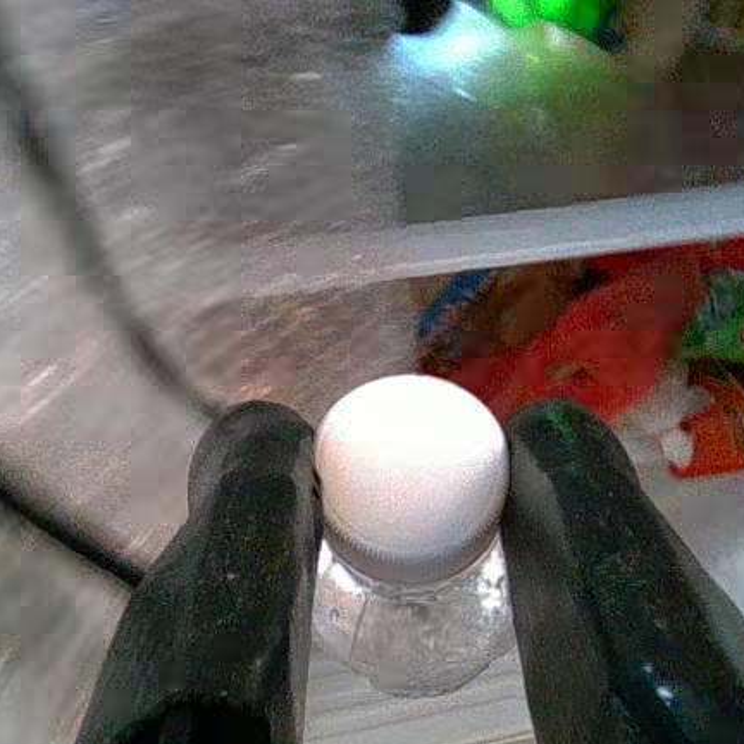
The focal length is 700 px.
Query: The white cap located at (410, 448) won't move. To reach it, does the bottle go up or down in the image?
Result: Up.
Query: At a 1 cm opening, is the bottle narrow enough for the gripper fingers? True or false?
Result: False.
